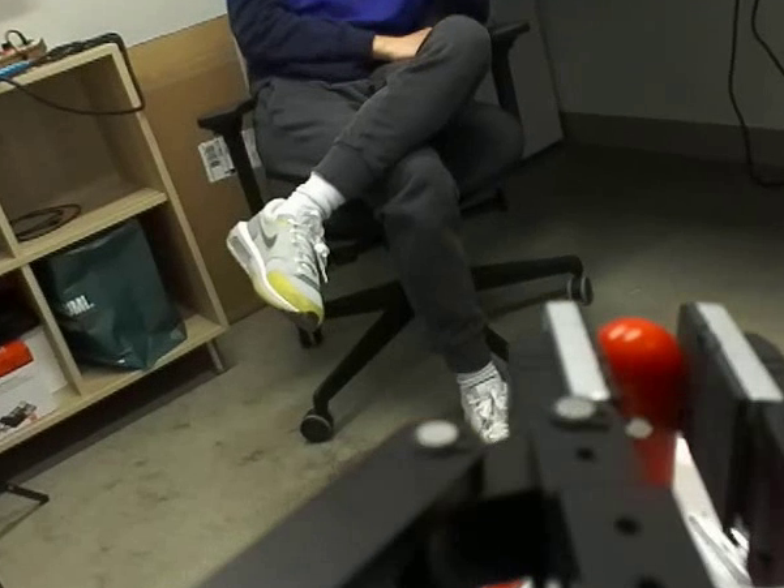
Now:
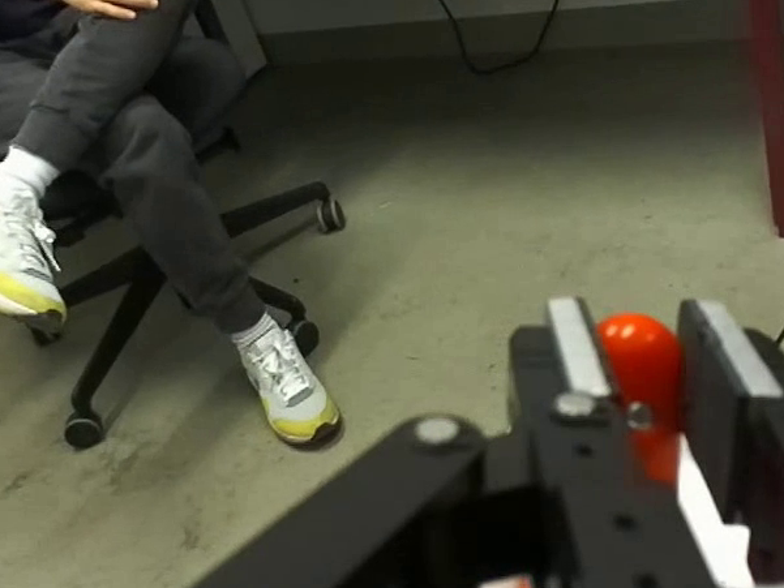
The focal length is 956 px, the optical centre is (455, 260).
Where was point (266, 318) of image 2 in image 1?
[490, 367]
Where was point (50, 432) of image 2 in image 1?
[291, 421]
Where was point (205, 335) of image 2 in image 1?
[437, 371]
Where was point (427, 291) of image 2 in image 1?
hidden
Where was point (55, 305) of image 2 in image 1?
[314, 309]
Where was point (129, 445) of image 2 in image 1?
[350, 449]
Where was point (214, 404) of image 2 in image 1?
hidden
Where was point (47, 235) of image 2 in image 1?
[323, 250]
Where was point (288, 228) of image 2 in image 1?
[538, 293]
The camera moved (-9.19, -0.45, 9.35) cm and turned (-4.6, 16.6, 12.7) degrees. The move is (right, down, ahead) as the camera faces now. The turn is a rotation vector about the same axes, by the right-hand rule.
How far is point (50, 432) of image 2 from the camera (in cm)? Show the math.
In image 1: (291, 421)
Lens distortion: small
With the camera's turn undone = (291, 421) rotated by (4.6, -16.6, -12.7) degrees = (24, 421)
Disparity in x = 24 - 50 = -26 px
Pixels from centre = 24 - 455 = -431 px
Depth = (focal length * move right - pixels from centre * move ahead) / disparity = (956 * (-9.19) - (-431) * 9.35) / (-26) = (-8785.64 - (-4029.85)) / (-26) = -4755.79 / (-26) = 182.9 cm
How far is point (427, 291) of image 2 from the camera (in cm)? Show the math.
In image 1: hidden, so can't triangulate
Depth: about 184.9 cm
